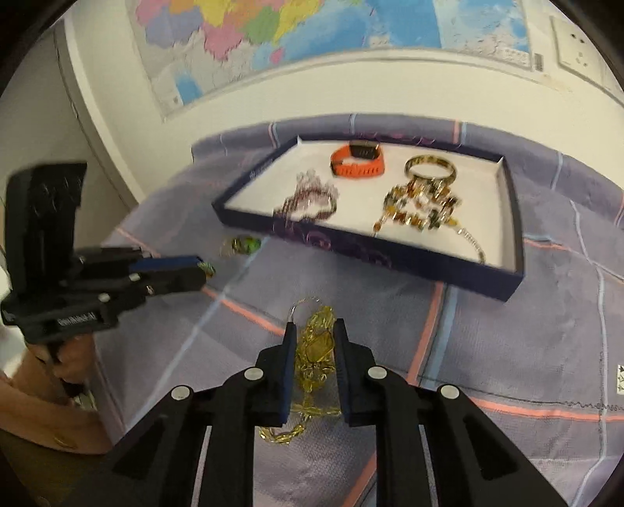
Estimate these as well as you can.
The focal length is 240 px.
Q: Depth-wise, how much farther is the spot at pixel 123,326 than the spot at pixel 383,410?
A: ~143 mm
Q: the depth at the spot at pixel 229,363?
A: ~154 mm
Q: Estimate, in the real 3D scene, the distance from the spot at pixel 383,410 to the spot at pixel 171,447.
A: ~63 mm
